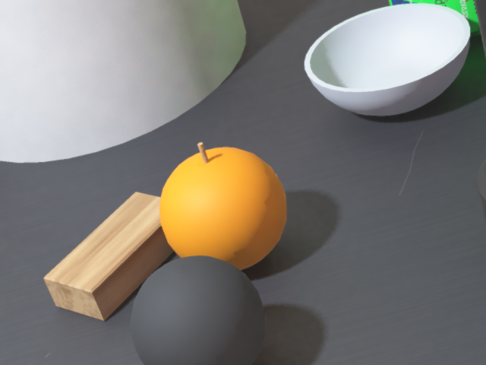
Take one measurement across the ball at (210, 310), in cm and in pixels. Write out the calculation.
Real size ≈ 5.5 cm
Opposite edges: (132, 310), (264, 310)
Apparent size = 264 - 132 = 132 px
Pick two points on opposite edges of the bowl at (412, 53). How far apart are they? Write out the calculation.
Real size ≈ 8.5 cm
Opposite edges: (314, 86), (469, 34)
Apparent size = √((469 - 314)² + (86 - 34)²) = 163 px
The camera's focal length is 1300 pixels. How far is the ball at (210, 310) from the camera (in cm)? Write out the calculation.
Depth = focal length × real size / apparent size = 1300 × 5.5 / 132 = 54.2 cm
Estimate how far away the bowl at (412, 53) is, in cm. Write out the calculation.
Depth = focal length × real size / apparent size = 1300 × 8.5 / 163 = 67.8 cm
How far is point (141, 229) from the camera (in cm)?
63.5
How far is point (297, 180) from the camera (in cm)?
66.8
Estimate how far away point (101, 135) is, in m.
0.74
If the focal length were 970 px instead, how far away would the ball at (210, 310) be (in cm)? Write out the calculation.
Depth = focal length × real size / apparent size = 970 × 5.5 / 132 = 40.4 cm
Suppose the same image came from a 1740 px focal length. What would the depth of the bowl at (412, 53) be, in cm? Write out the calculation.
Depth = focal length × real size / apparent size = 1740 × 8.5 / 163 = 90.7 cm
